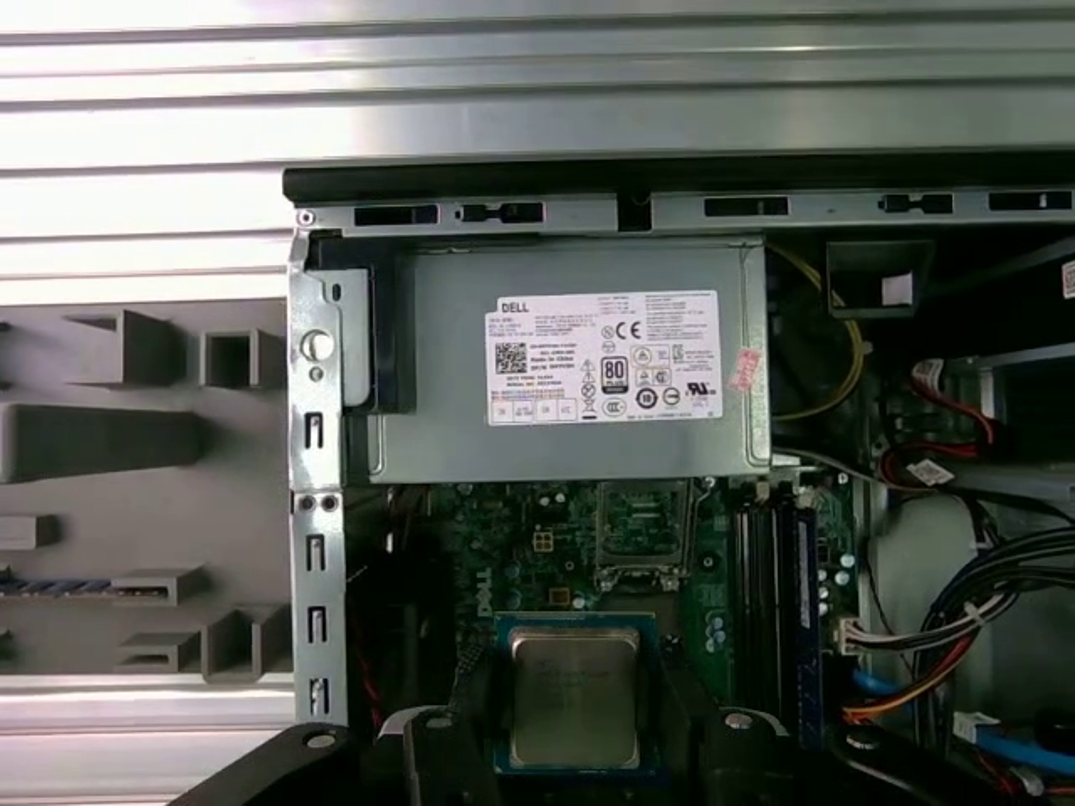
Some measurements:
The physical width of the big grey box at <445, 440> comes out to 8 centimeters.
The big grey box at <445, 440> sits 22 centimeters from the camera.
From one end to the other, the big grey box at <445, 440> is roughly 12 centimeters.
